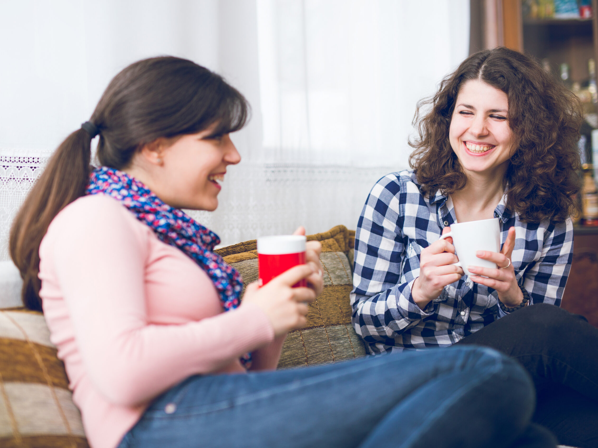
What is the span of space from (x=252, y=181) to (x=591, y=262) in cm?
152

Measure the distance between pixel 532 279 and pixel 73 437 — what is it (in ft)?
3.82

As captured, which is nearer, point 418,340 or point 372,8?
point 418,340

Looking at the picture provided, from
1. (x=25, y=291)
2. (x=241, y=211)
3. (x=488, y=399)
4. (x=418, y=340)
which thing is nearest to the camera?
(x=488, y=399)

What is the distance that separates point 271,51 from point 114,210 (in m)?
1.07

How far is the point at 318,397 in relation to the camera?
0.64m

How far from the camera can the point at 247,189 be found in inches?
60.4

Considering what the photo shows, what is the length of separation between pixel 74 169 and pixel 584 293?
2.06 meters

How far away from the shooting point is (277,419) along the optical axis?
2.07 feet

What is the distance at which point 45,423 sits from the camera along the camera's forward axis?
686 mm

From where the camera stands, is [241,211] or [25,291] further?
[241,211]

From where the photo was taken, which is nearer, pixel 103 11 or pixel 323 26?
pixel 103 11

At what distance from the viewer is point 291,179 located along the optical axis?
5.35ft

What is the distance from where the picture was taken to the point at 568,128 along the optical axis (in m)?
1.37

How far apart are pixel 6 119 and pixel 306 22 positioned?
3.31ft

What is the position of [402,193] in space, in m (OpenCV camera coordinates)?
(0.28, -0.08, 1.31)

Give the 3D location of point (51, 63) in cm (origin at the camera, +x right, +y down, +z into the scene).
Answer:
(-64, -41, 122)

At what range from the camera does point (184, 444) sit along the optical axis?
641 mm

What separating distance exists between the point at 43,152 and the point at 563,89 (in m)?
1.44

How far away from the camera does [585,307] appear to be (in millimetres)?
2039

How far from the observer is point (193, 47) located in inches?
57.0

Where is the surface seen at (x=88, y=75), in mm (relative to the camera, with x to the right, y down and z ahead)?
(-560, -395, 1262)

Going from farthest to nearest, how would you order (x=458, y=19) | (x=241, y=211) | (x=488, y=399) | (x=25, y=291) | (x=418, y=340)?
(x=458, y=19)
(x=241, y=211)
(x=418, y=340)
(x=25, y=291)
(x=488, y=399)
